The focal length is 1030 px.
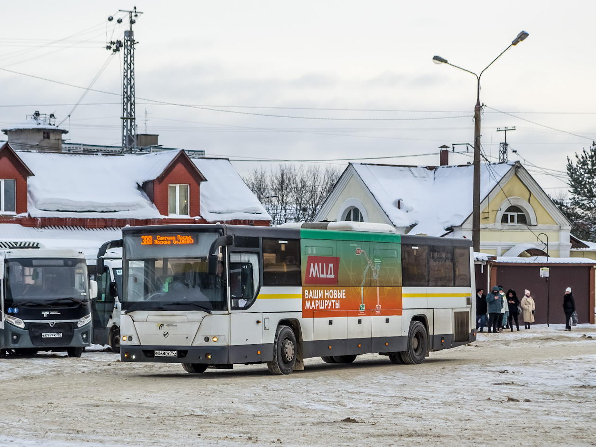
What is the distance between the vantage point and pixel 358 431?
11668mm

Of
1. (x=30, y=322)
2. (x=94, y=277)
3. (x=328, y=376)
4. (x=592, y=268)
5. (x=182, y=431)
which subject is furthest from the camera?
(x=592, y=268)

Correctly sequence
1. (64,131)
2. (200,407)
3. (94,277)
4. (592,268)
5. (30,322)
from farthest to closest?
(64,131), (592,268), (94,277), (30,322), (200,407)

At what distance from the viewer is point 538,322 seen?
41596mm

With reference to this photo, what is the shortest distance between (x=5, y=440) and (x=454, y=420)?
5444 mm

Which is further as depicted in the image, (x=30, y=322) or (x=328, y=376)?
(x=30, y=322)

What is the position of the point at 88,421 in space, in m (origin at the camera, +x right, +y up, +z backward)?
(-2.51, -2.37, -12.24)

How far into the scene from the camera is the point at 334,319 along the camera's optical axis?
2083 cm

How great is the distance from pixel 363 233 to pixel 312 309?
252cm

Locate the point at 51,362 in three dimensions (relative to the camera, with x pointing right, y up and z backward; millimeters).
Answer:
(-5563, -3133, -23040)

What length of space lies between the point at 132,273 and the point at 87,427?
729 centimetres

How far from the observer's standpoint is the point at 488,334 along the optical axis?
3598 centimetres

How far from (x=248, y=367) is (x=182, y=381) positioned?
430 cm

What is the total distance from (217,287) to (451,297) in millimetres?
8231

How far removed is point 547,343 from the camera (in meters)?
31.3

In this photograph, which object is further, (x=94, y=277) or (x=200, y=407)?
(x=94, y=277)

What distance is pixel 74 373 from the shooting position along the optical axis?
20121 millimetres

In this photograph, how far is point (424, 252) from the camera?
23.9m

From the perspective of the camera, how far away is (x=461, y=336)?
2500 centimetres

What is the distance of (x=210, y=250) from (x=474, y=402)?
18.5 ft

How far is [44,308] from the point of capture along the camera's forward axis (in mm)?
24174

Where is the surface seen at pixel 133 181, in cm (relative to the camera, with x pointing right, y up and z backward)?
(-787, 200, -4885)

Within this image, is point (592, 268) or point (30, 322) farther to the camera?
point (592, 268)
